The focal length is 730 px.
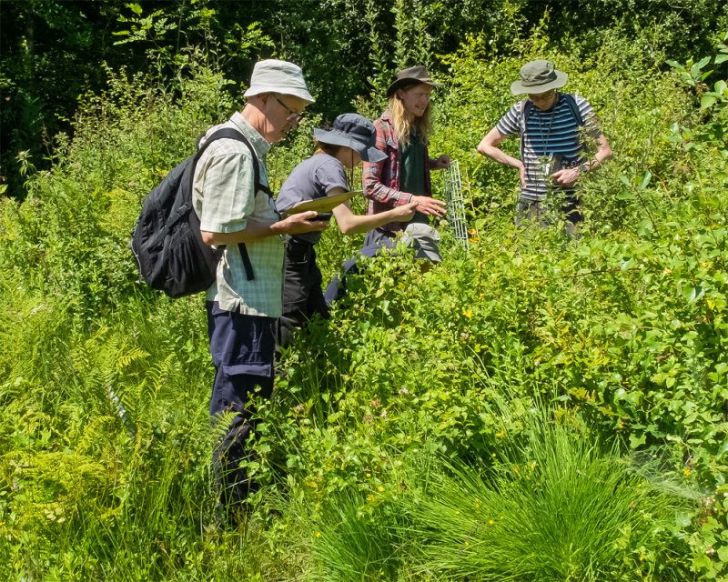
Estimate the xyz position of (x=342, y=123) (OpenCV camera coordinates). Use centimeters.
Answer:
(-12, -94, 410)

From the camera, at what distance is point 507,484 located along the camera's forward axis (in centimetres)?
273

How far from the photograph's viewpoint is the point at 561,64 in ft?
29.1

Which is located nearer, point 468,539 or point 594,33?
point 468,539

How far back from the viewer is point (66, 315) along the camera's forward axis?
482 centimetres

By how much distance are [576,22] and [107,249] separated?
14284 millimetres

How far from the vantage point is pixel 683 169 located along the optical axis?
422 centimetres

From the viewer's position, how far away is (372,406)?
10.8ft

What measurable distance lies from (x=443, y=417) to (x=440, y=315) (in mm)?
693

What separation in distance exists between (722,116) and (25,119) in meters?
13.8

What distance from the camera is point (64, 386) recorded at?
144 inches

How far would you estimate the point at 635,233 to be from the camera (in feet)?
12.8

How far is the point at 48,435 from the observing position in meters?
2.89

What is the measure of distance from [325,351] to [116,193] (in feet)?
8.76

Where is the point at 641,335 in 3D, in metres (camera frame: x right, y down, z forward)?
(0.99, 0.16, 2.62)

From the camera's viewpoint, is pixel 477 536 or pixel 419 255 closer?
pixel 477 536

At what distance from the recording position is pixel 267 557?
297cm

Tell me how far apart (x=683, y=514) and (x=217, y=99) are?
5086mm

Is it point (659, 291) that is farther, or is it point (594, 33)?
point (594, 33)

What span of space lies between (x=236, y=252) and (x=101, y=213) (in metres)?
3.14

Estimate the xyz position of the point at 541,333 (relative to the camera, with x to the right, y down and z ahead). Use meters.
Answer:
(0.75, 0.18, 3.07)

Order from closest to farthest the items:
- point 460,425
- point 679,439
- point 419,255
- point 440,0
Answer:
point 679,439, point 460,425, point 419,255, point 440,0

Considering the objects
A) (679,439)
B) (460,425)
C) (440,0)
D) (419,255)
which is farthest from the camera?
(440,0)
